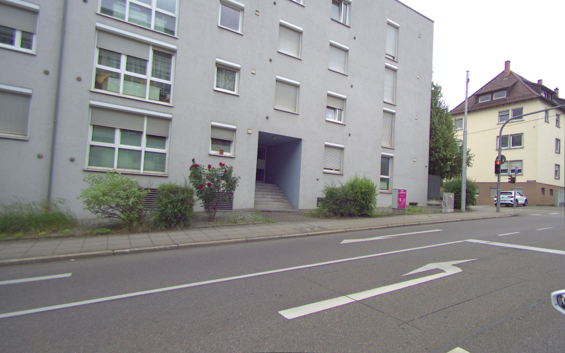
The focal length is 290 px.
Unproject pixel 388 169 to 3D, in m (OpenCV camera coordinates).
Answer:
(6.69, -0.55, 18.70)

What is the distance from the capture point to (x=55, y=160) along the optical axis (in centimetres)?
985

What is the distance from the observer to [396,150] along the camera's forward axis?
18827 millimetres

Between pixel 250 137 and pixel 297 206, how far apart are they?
4.17 metres

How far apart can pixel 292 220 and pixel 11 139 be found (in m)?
9.67

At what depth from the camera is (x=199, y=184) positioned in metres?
10.4

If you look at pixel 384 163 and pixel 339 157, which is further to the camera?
pixel 384 163

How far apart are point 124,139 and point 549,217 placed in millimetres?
19825

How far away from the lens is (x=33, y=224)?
26.3 ft

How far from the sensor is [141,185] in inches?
367

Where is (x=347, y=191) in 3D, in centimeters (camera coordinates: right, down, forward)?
(287, 58, 1312)

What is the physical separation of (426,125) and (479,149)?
813 inches

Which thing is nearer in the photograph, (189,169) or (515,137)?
(189,169)

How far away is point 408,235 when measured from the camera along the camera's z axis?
8.82 m

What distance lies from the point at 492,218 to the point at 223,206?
41.2 ft

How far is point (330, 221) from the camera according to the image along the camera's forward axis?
447 inches

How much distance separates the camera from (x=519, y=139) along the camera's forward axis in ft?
106

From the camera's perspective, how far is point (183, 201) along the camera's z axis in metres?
9.48

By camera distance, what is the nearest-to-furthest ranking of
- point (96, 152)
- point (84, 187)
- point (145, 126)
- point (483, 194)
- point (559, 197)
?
point (84, 187) < point (96, 152) < point (145, 126) < point (559, 197) < point (483, 194)

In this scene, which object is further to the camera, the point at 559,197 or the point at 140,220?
the point at 559,197

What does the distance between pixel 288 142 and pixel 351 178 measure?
4.17m

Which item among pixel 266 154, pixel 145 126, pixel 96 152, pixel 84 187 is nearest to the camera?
pixel 84 187

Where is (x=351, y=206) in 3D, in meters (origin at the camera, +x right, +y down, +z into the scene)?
(3.03, 1.21, 13.20)
